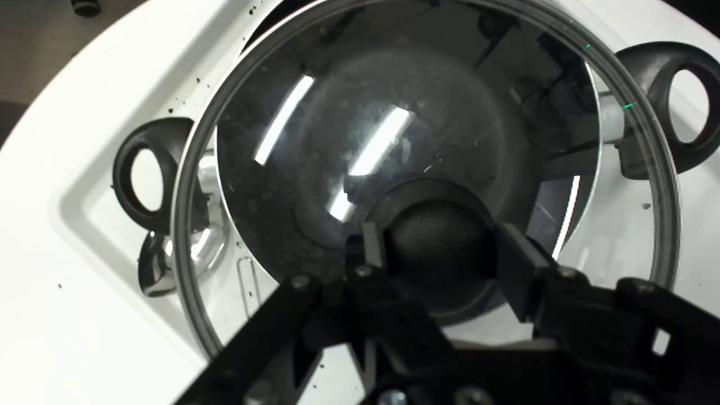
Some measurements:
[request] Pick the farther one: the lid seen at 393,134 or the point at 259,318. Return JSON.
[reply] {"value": "lid seen at 393,134"}
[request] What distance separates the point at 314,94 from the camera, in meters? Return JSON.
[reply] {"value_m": 0.239}
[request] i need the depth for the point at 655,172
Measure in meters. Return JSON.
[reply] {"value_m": 0.213}
